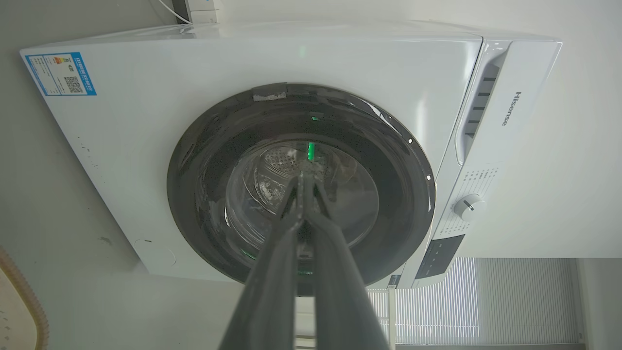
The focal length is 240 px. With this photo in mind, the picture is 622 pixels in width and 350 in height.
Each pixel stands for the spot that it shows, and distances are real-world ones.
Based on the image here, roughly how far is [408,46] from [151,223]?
2.069 ft

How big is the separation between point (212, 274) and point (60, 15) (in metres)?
0.695

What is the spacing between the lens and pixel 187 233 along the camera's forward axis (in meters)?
0.474

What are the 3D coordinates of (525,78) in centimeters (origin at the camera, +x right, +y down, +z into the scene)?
(32.3, -13.4, 34.2)

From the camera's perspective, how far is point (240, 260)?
523mm

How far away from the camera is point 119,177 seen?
0.482 metres

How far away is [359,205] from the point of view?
1.645ft

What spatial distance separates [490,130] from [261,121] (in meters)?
0.380

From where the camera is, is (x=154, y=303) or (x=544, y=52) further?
(x=154, y=303)

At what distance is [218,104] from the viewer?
1.140ft

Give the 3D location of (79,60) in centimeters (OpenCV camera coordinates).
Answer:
(-36.3, -17.0, 35.6)

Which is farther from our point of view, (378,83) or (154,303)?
(154,303)

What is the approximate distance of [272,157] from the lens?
48.3 cm

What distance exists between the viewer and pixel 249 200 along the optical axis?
1.706 ft

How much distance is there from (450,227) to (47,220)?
837 mm

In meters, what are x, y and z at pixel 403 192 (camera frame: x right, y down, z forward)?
(0.167, 0.046, 0.426)

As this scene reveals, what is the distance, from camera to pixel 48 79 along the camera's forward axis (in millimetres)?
379

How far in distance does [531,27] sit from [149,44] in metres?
1.187

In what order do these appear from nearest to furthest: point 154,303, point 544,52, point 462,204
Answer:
point 544,52 < point 462,204 < point 154,303

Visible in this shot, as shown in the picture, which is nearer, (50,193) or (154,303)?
(50,193)

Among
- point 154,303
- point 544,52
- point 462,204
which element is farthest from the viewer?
point 154,303

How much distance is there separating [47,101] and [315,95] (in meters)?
0.488

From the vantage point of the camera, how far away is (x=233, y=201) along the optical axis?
1.601 ft
